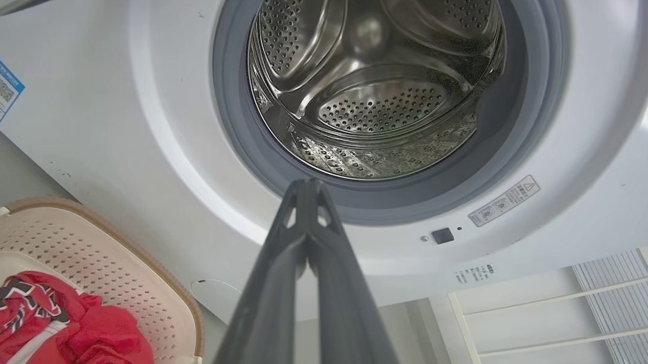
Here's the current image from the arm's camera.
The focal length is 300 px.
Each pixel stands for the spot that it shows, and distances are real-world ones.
A straight line from point (x=338, y=107) to point (x=321, y=32) would be 172 mm long.
Point (x=321, y=32) lies at roughly 624 mm from the camera.
Point (x=592, y=119) lies at a distance from point (x=239, y=89) of about 356 mm.
From the camera's viewpoint, the farther of point (x=268, y=80) and point (x=239, y=89) is point (x=268, y=80).
From the viewpoint of this photo, point (x=68, y=70) is 313 mm away.
Between point (x=630, y=45) and point (x=592, y=119), the lens is nearest to point (x=630, y=45).
